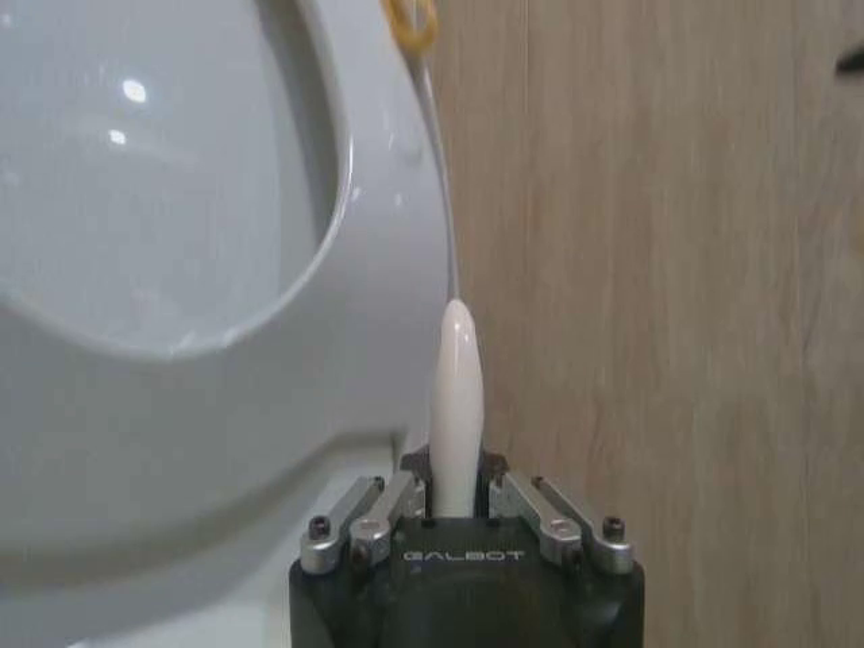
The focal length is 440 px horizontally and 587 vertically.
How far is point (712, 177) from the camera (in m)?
0.47
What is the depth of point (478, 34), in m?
0.75
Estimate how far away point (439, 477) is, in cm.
16.9
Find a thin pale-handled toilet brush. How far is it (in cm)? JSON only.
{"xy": [454, 405], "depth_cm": 17.3}
